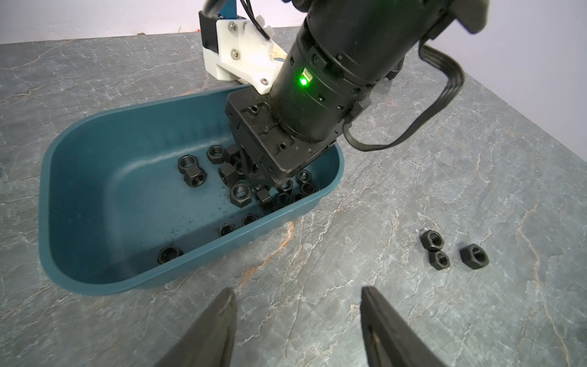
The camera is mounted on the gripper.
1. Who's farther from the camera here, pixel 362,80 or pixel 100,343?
Pixel 100,343
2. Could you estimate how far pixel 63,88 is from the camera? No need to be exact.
Approximately 288 millimetres
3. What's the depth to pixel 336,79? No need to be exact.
Approximately 110 millimetres
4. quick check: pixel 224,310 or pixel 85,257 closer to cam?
Pixel 224,310
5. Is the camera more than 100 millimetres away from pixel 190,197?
Yep
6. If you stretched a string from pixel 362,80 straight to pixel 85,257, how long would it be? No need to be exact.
Approximately 234 millimetres
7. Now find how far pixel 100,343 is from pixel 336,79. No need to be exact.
Approximately 250 millimetres
